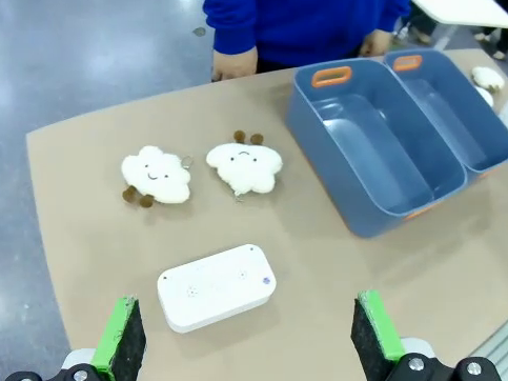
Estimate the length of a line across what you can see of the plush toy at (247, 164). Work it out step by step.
Actual size ≈ 9.3 cm
Endpoints: (228, 143), (271, 190)
Apparent size = √((271 − 228)² + (190 − 143)²) = 64 px
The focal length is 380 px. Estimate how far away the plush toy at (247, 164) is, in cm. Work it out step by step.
Distance from the camera = focal length × actual size / apparent size = 380 × 9.3 / 64 = 55.2 cm
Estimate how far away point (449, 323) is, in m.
0.509
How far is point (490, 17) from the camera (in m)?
1.128
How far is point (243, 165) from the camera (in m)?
0.533
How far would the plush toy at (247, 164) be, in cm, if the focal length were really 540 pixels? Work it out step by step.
Distance from the camera = focal length × actual size / apparent size = 540 × 9.3 / 64 = 78.5 cm
